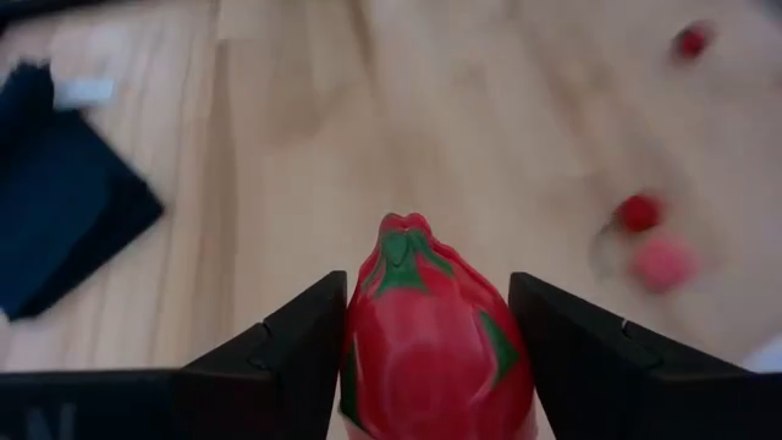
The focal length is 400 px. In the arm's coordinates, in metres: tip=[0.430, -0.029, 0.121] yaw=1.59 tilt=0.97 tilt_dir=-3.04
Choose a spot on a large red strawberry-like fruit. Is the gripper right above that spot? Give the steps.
Large red strawberry-like fruit: pixel (427, 342)
Spot straight below the gripper: (430, 292)
Gap right in the picture ≈ -0.001 m
Gap up in the picture ≈ -0.020 m
Picture right, in the arm's axes = (cos(yaw), sin(yaw)) = (cos(1.59), sin(1.59)) = (-0.019, 1.000)
Picture up, in the arm's axes = (-sin(yaw), cos(yaw)) = (-1.000, -0.019)
Move = gap right × picture right + gap up × picture up = -0.001 × (-0.019, 1.000) + (-0.020) × (-1.000, -0.019) = (0.020, -0.001) m
Target = tip + move = (0.430, -0.029) + (0.020, -0.001) = (0.450, -0.030) m
Length of the move = √(0.020² + (-0.001)²) = 0.02002 m
Lined up (within 0.02 m)? 0.02002 ≥ 0.02, so no
